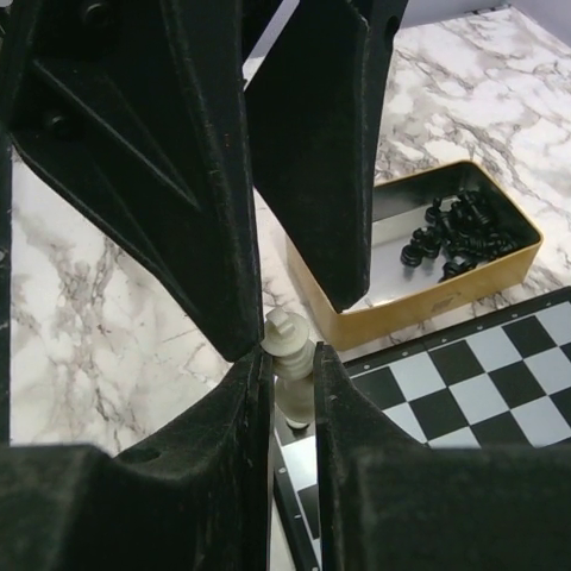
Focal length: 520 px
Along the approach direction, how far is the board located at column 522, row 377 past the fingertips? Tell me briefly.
Looks like 0.11 m.

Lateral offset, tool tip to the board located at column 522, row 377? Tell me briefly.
Best guess: 0.16 m right.

